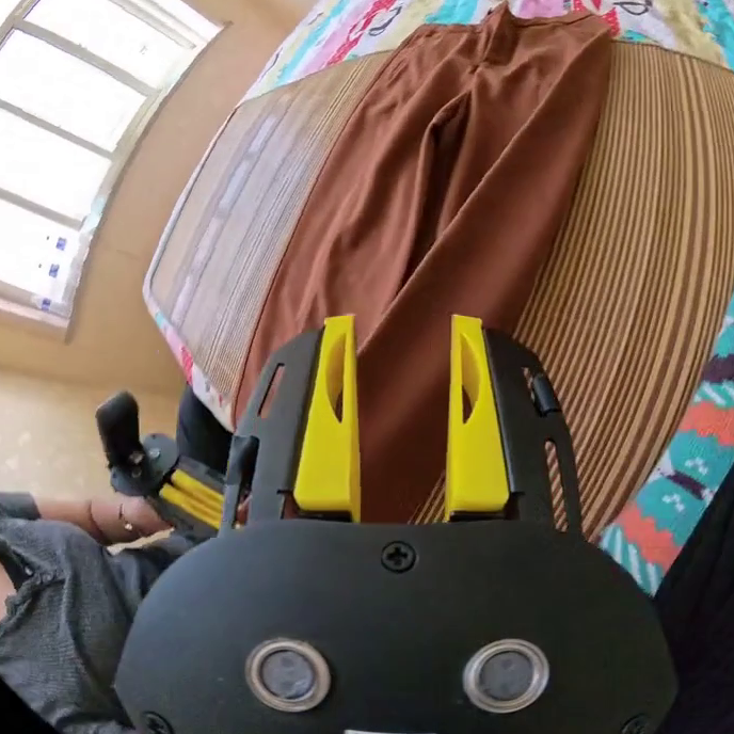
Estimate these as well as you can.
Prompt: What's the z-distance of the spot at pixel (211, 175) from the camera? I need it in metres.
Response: Depth: 0.758 m.

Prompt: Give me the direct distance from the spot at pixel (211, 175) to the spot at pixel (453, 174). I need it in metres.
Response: roughly 0.848 m

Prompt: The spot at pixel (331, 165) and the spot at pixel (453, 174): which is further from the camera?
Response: The spot at pixel (331, 165) sits farther back.

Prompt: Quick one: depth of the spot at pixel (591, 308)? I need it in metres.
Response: The camera is 0.216 m from the spot at pixel (591, 308).

